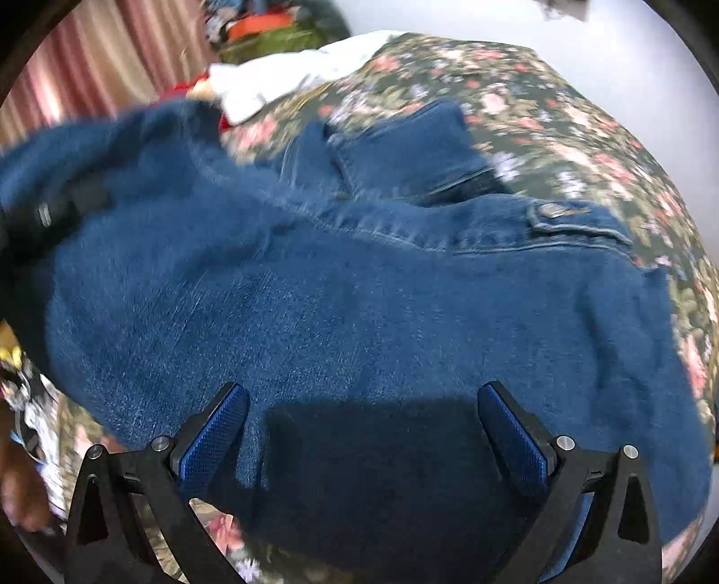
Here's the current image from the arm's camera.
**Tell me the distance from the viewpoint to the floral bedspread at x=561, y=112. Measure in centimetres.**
29.2 centimetres

